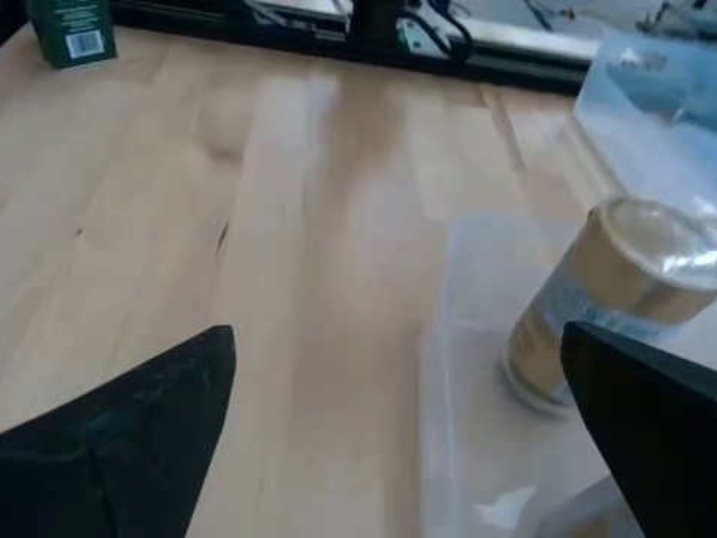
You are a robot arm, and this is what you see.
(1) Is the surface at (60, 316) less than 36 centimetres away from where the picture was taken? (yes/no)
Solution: yes
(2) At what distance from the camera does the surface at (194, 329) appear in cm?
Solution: 26.7 centimetres
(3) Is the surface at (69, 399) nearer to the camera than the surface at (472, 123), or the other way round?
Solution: the surface at (69, 399)
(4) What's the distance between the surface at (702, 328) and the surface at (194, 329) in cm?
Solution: 34.2 centimetres
